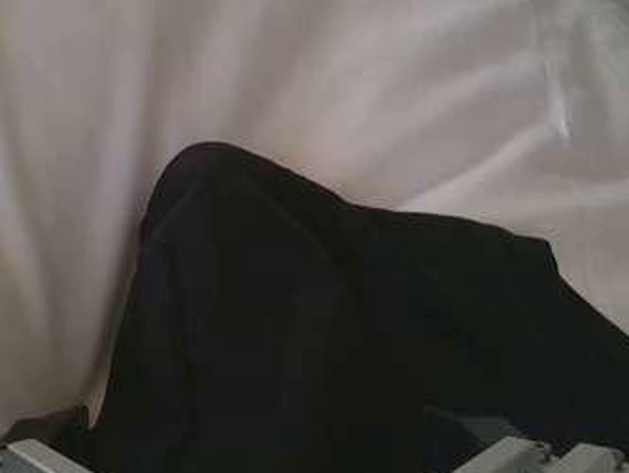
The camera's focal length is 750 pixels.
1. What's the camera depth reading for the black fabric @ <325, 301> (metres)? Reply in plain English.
The image puts the black fabric @ <325, 301> at a depth of 0.228 m.
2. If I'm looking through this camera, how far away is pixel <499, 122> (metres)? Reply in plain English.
The distance between the lens and pixel <499, 122> is 0.433 m.
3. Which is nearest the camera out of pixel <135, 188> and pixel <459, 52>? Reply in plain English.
Out of pixel <135, 188> and pixel <459, 52>, closest to the camera is pixel <135, 188>.
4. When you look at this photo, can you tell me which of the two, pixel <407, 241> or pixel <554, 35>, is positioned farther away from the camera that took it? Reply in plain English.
Of pixel <407, 241> and pixel <554, 35>, the more distant from the viewpoint is pixel <554, 35>.
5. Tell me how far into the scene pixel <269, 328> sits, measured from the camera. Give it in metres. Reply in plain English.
Pixel <269, 328> has a depth from the camera of 0.214 m.
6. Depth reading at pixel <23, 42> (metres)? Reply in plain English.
The image puts pixel <23, 42> at a depth of 0.218 m.
